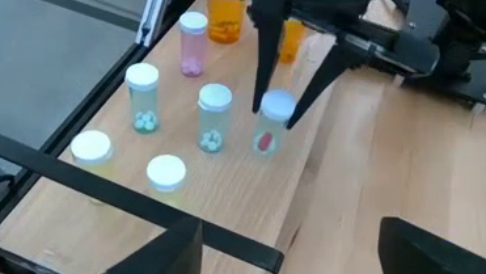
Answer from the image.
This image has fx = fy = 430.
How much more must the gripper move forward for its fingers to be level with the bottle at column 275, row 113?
That'd be 8.7 inches.
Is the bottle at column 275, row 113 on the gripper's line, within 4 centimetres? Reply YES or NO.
YES
